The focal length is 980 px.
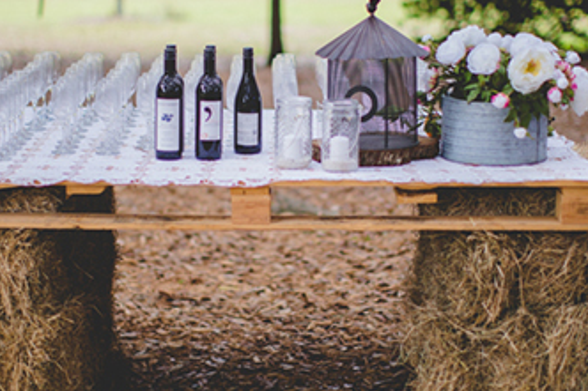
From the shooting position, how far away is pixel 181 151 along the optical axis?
313cm

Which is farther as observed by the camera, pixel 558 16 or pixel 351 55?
pixel 558 16

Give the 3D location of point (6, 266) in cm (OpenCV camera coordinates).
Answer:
(-89, 22, 303)

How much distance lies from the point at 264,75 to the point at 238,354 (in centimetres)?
869

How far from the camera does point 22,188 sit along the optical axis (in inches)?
119

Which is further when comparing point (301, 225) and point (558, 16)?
point (558, 16)

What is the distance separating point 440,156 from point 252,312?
5.48ft

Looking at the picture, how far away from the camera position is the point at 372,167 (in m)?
3.07

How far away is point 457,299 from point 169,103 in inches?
43.9

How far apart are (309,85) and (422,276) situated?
7810mm

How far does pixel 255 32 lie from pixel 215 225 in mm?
17290

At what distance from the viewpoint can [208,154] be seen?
312 cm

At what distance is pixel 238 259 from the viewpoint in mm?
5470

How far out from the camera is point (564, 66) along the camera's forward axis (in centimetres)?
305

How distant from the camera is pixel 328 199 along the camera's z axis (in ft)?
22.4

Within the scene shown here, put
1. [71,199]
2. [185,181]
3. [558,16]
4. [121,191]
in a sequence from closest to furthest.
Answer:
1. [185,181]
2. [71,199]
3. [121,191]
4. [558,16]

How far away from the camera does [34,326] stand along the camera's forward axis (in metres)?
3.10

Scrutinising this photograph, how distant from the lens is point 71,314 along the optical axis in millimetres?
3291

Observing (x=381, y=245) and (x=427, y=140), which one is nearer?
(x=427, y=140)

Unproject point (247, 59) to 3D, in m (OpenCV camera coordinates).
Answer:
(-0.15, -0.45, 3.22)

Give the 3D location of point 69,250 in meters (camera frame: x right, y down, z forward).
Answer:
(-0.78, 0.19, 3.38)

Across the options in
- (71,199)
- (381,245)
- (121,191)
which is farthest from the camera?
(121,191)

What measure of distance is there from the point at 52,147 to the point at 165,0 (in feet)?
90.0
